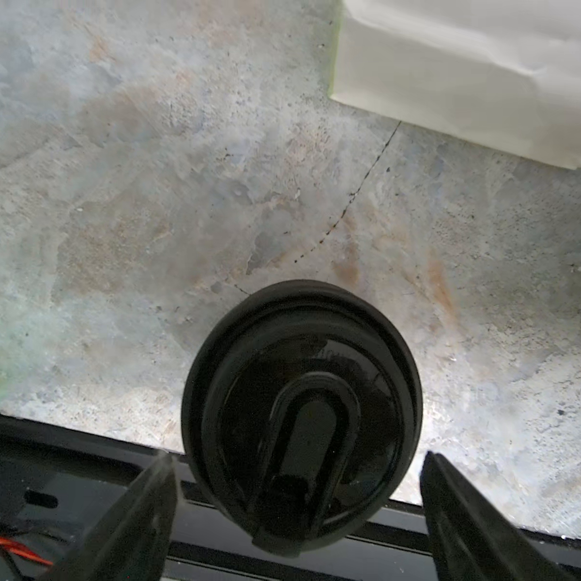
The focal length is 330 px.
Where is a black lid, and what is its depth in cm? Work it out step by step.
Position in the image: (302, 396)
Opposite edges: (216, 325), (387, 498)
Apparent span = √((387 − 216)² + (498 − 325)²) = 243 px
True span ≈ 8.0 cm
Distance = focal length × true span ÷ apparent span = 330 × 8.0 ÷ 243 = 10.9 cm
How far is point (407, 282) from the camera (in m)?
0.148
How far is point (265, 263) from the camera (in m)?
0.148
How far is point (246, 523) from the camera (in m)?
0.107
